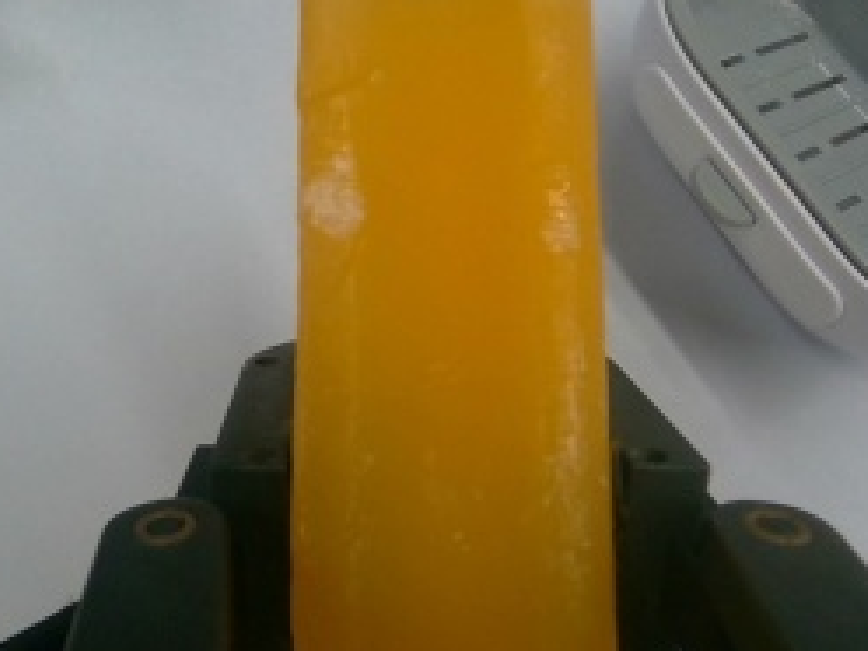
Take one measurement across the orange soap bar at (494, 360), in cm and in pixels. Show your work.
Real size ~ 3.0 cm
Opposite edges: (295, 360), (603, 360)
Apparent size = 603 - 295 = 308 px
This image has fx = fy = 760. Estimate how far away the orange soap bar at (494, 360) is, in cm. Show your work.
Distance = focal length * real size / apparent size = 760 * 3.0 / 308 = 7.4 cm
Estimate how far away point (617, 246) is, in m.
0.23
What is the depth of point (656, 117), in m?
0.20
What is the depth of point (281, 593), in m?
0.08
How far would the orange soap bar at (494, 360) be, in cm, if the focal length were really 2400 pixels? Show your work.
Distance = focal length * real size / apparent size = 2400 * 3.0 / 308 = 23.4 cm
